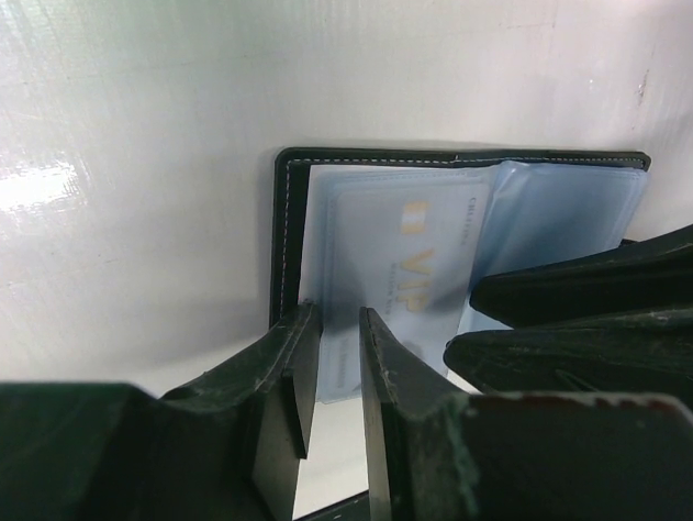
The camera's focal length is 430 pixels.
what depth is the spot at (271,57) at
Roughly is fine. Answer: roughly 12 centimetres
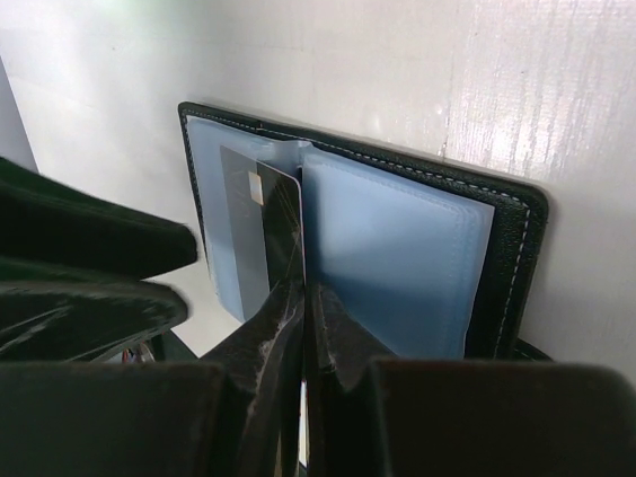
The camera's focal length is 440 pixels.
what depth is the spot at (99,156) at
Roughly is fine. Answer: roughly 33 centimetres
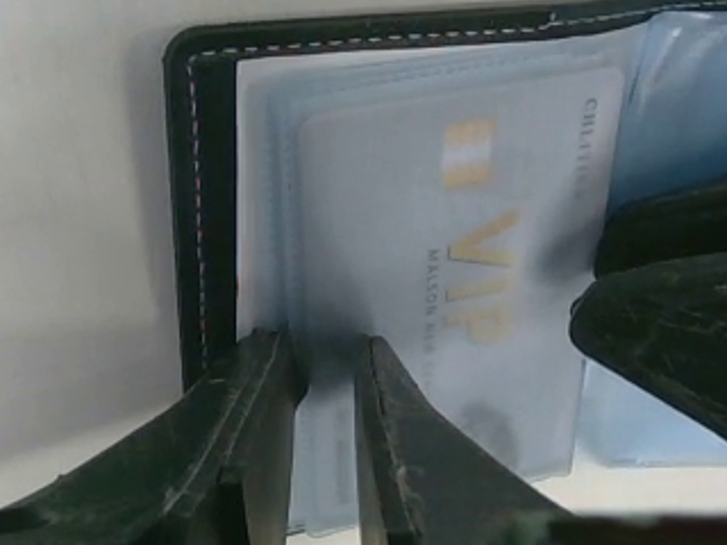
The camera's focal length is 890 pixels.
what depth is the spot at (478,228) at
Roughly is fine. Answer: roughly 16 centimetres
